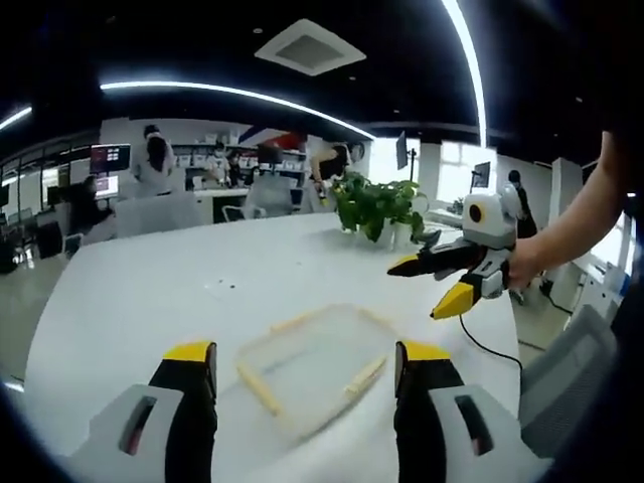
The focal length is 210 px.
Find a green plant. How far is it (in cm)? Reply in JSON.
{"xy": [365, 203], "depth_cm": 73.3}
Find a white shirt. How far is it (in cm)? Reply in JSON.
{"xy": [153, 181], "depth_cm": 179.7}
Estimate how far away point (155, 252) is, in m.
0.564
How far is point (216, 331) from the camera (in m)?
0.297
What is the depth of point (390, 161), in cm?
510.7
